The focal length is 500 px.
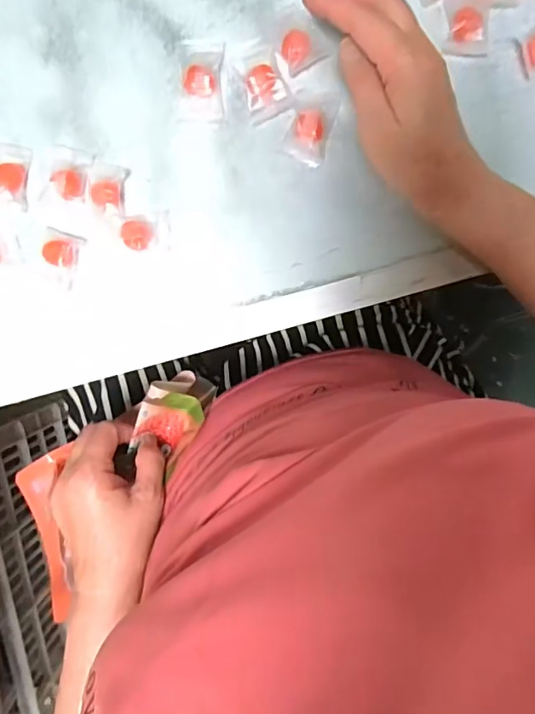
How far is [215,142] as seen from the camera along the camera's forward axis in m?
0.369

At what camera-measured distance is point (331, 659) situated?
0.188 meters

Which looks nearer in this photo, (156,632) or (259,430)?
(156,632)

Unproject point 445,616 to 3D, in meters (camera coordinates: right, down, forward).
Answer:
(0.063, 0.091, 0.176)

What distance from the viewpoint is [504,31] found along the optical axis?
0.355 metres

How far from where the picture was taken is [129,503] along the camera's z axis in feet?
1.208

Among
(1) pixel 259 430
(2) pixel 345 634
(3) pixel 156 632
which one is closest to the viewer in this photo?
(2) pixel 345 634

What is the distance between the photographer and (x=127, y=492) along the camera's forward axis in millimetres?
370

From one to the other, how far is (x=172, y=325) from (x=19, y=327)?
0.117 metres

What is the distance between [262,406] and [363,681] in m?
0.223

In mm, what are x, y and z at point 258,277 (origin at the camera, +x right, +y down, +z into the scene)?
(-7, -60, 379)

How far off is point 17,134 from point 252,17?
0.626 ft

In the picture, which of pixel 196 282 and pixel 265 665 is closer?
pixel 265 665

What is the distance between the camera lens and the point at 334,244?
1.218 ft

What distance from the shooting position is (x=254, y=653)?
0.206m

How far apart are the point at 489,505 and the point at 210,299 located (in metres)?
0.247

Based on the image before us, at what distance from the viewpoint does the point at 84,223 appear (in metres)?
0.372

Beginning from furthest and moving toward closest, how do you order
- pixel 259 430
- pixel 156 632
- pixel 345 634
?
pixel 259 430, pixel 156 632, pixel 345 634

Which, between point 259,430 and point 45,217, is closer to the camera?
point 259,430

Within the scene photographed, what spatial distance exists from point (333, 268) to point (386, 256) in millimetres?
39

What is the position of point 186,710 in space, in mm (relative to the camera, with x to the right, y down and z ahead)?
(-33, 143, 202)

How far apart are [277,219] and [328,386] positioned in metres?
0.132

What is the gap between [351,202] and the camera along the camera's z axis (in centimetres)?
36.6
